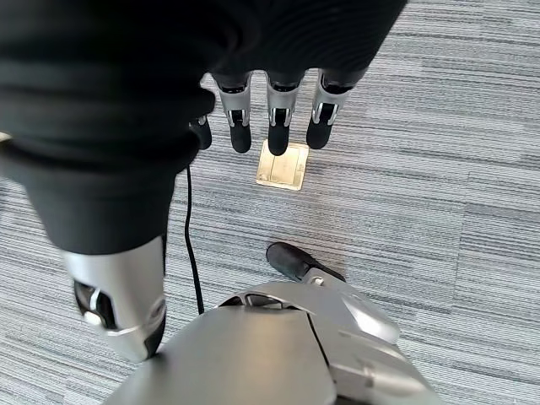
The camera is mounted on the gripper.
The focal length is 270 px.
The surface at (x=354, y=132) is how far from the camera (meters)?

0.577

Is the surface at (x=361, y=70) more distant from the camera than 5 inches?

nope

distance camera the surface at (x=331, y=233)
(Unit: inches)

22.7

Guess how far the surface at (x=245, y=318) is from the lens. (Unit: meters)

0.113

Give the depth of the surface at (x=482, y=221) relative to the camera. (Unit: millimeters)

536

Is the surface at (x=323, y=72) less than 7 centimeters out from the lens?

nope

